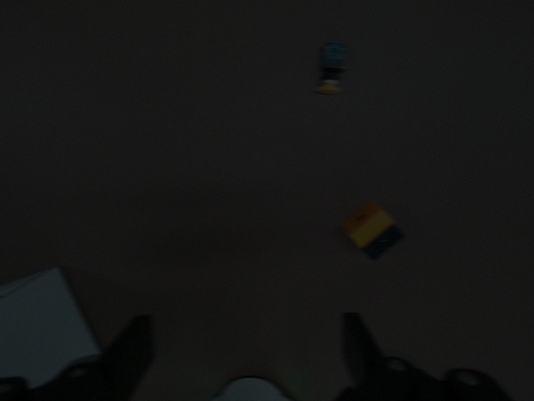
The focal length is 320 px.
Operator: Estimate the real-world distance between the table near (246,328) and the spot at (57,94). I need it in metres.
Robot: 0.589
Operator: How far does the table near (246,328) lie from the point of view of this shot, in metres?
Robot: 0.683
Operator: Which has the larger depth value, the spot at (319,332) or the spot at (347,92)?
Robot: spot at (319,332)
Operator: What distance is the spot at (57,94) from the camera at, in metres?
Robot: 0.596
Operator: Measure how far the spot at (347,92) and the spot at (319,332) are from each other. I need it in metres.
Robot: 0.484
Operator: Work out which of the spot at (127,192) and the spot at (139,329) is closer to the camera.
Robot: spot at (139,329)
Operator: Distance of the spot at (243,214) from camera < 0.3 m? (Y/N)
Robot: N
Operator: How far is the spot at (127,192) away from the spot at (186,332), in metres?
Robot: 0.322
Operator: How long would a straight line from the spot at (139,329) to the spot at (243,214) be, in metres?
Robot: 0.494
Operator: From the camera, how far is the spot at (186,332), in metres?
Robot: 0.691
